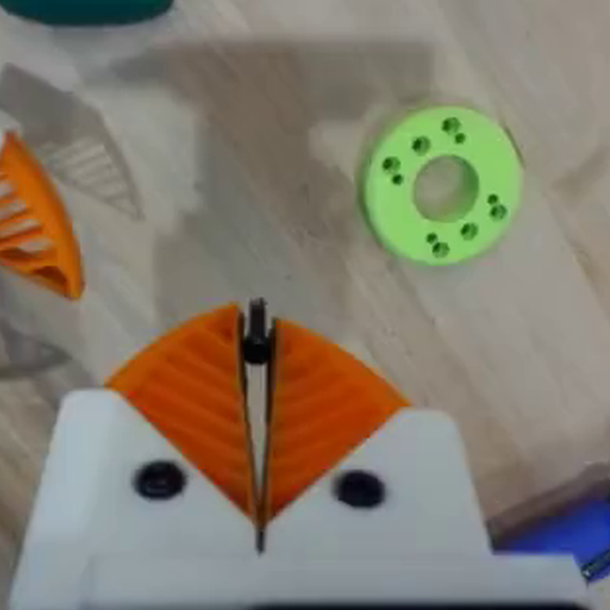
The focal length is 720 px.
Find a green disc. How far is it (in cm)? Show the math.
Position in the image: (438, 131)
Opposite edges: (407, 256), (478, 115)
Apparent size = sqrt((478 - 407)^2 + (256 - 115)^2) = 158 px
True size: about 8.5 cm
Depth = focal length * true size / apparent size = 720 * 8.5 / 158 = 38.7 cm
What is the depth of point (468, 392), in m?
0.46
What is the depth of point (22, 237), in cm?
23.8
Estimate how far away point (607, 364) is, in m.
0.46
